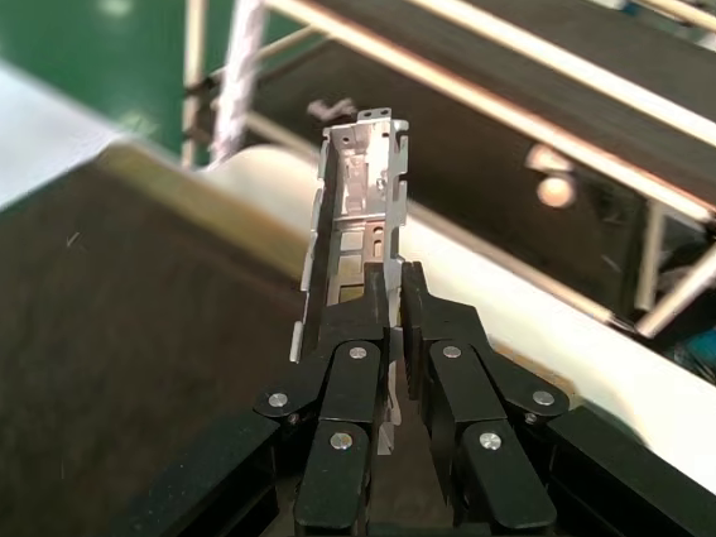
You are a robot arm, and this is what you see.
> camera to pixel (149, 300) distance pls
380mm
> camera to pixel (441, 320) longer than camera to pixel (246, 0)? (yes/no)
No
> Pixel (658, 116) closer than 480mm to the lens? (yes/no)
No
> Is it pixel (128, 417) or pixel (144, 9) that's farther from the camera?
Pixel (144, 9)
> How far is pixel (615, 138) from me, looking through this camera?
853mm
> What is the distance between pixel (128, 417) and pixel (246, 0), measured point to point?
385mm
